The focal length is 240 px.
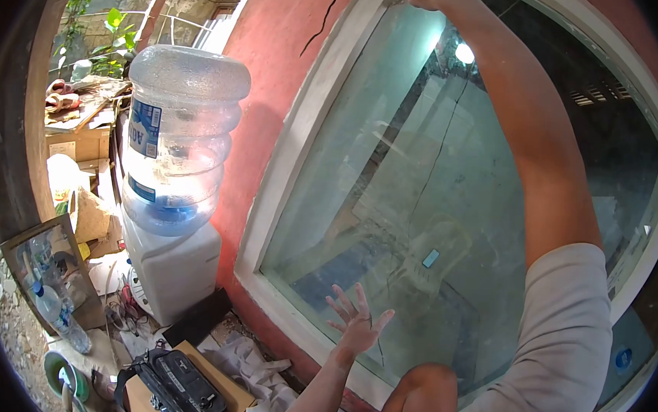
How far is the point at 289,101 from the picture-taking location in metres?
0.472

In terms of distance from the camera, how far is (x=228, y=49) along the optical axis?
53.7 cm

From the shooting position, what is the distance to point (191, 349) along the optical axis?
47.1 cm

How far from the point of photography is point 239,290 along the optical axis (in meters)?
0.702

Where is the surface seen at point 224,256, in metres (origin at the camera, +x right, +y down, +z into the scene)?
(-0.347, 0.167, 0.715)

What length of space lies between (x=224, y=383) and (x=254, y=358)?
0.149 meters

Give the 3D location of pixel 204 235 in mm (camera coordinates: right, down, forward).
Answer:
(-322, 78, 546)

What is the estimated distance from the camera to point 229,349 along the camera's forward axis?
1.972 feet

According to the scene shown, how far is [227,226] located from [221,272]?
213 millimetres

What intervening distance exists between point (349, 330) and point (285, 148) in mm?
433

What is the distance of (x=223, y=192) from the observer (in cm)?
66.0

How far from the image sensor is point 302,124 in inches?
18.72

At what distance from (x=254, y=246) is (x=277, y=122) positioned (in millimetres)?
346

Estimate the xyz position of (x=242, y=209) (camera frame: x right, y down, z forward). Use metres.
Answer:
(-0.232, 0.009, 0.606)

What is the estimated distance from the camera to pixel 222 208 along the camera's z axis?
0.674 meters

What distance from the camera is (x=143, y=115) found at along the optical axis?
277mm

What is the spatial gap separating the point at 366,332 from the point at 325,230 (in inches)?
54.75
